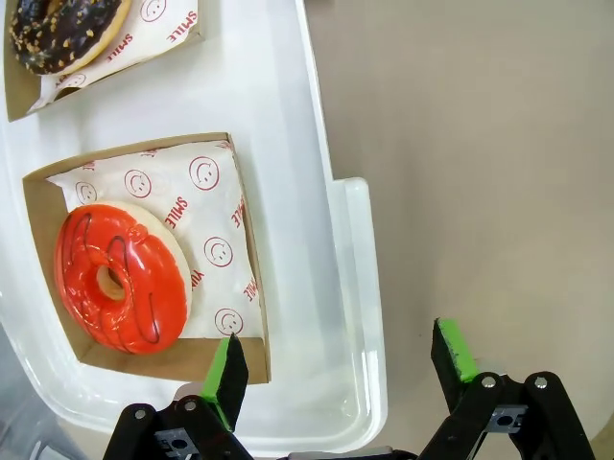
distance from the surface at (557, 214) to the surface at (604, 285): 8.0 cm
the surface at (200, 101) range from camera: 16.8 cm
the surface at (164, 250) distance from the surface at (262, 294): 5.6 cm
